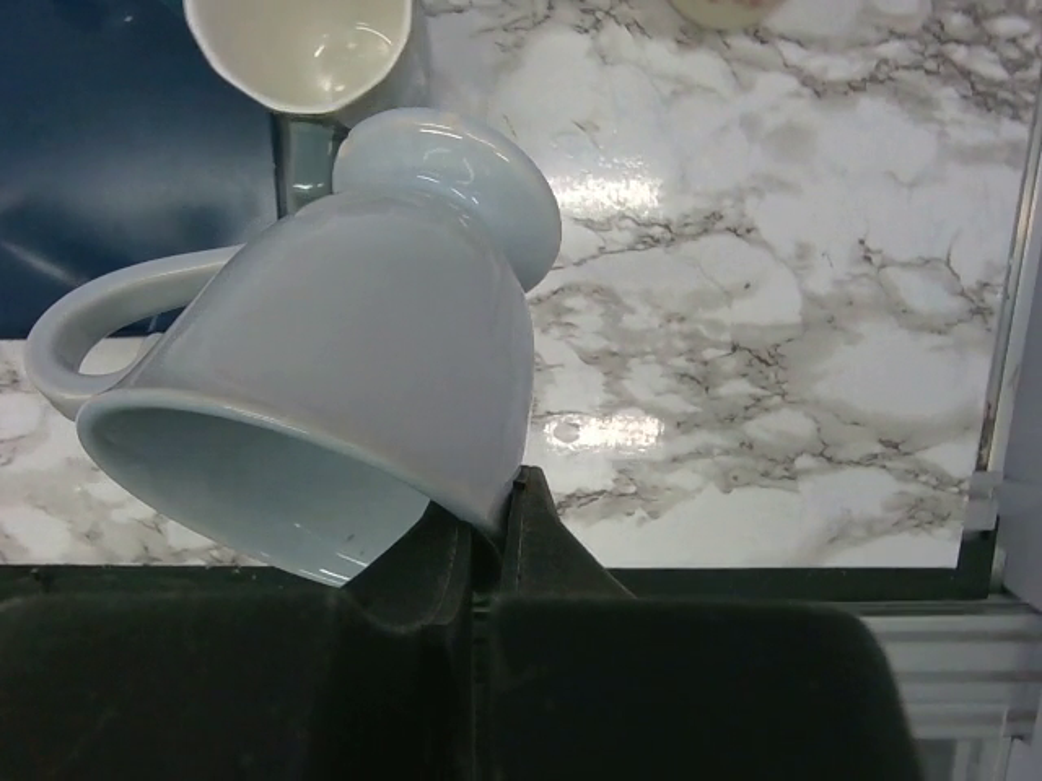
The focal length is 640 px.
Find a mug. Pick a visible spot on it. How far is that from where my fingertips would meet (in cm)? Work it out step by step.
Where the fingertips would meet: pixel (499, 478), depth ≈ 14.9 cm
Mug: pixel (337, 383), depth ≈ 10.1 cm
Forward = object depth - fingertip depth = 10.1 - 14.9 = -4.8 cm
Right of the fingertips ≈ -2.3 cm
Down from the fingertips ≈ -2.1 cm
Straight-line distance = sqrt(forward^2 + right^2 + down^2) = sqrt((-4.8)^2 + (-2.3)^2 + (-2.1)^2) = 5.7 cm
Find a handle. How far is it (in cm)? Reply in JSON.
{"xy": [150, 288], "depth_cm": 14.4}
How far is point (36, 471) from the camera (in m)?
0.370
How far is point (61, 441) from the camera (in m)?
0.367
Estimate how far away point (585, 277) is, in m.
0.360
